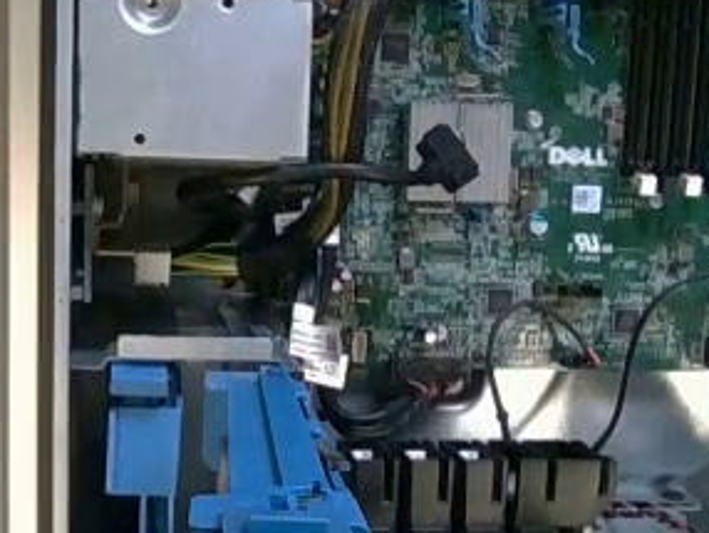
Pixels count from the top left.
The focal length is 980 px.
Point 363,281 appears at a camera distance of 16.9 in.
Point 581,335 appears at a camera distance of 17.8 in.
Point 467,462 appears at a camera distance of 14.4 in.
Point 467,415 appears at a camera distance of 17.9 in.
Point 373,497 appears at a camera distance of 14.1 in.
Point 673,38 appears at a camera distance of 17.5 in.
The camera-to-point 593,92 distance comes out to 17.4 in.
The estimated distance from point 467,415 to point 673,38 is 7.3 in.
